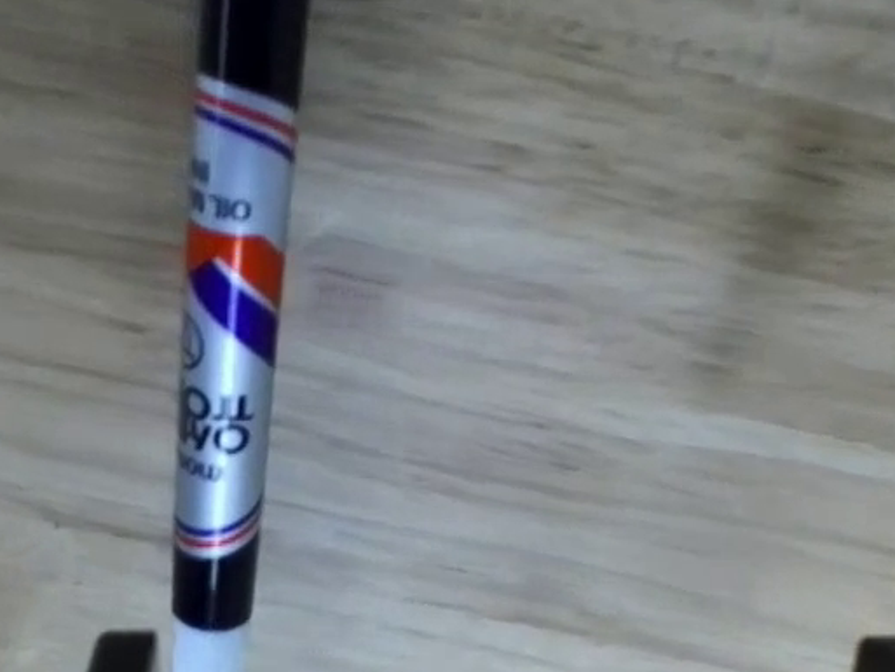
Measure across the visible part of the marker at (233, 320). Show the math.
Actual span ~ 1.5 cm
Edges: (184, 317), (278, 323)
Apparent span = sqrt((278 - 184)**2 + (323 - 317)**2) = 94 px
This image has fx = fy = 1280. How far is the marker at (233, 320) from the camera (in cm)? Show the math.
Depth = focal length * actual span / apparent span = 1280 * 1.5 / 94 = 20.4 cm
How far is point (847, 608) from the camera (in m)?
0.238
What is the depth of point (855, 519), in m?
0.228
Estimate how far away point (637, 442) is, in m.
0.222
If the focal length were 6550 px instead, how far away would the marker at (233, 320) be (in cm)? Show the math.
Depth = focal length * actual span / apparent span = 6550 * 1.5 / 94 = 104.5 cm
